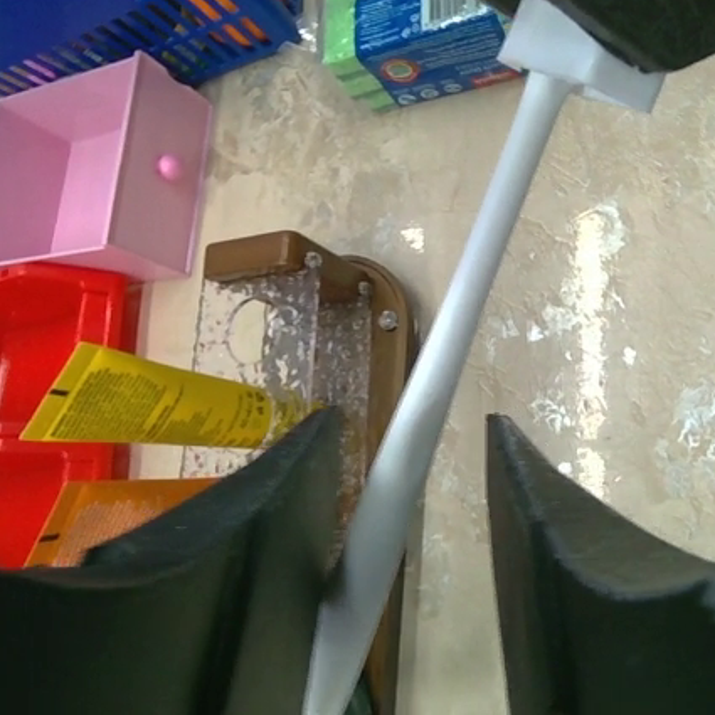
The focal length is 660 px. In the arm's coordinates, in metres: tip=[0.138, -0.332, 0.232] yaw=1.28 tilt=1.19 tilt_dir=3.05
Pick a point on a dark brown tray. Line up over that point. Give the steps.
Dark brown tray: pixel (391, 349)
Where the gripper would land: (621, 477)
Gap right in the image ≈ -0.118 m
Gap up in the image ≈ 0.074 m
Image right, in the arm's axes = (cos(yaw), sin(yaw)) = (cos(1.28), sin(1.28)) = (0.287, 0.958)
Image up, in the arm's axes = (-sin(yaw), cos(yaw)) = (-0.958, 0.287)
Move = gap right × image right + gap up × image up = -0.118 × (0.287, 0.958) + 0.074 × (-0.958, 0.287) = (-0.105, -0.092) m
New position = tip + move = (0.138, -0.332) + (-0.105, -0.092) = (0.033, -0.424) m
Distance to move = √((-0.105)² + (-0.092)²) = 0.140 m
Lined up already (within 0.02 m)? 0.140 ≥ 0.02, so no
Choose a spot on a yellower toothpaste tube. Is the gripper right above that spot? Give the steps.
Yellower toothpaste tube: pixel (152, 404)
Where the gripper would land: (621, 477)
Gap right in the image ≈ -0.157 m
Gap up in the image ≈ 0.026 m
Image right, in the arm's axes = (cos(yaw), sin(yaw)) = (cos(1.28), sin(1.28)) = (0.287, 0.958)
Image up, in the arm's axes = (-sin(yaw), cos(yaw)) = (-0.958, 0.287)
Move = gap right × image right + gap up × image up = -0.157 × (0.287, 0.958) + 0.026 × (-0.958, 0.287) = (-0.070, -0.143) m
New position = tip + move = (0.138, -0.332) + (-0.070, -0.143) = (0.068, -0.475) m
Distance to move = √((-0.070)² + (-0.143)²) = 0.159 m
Lined up (within 0.02 m)? 0.159 ≥ 0.02, so no
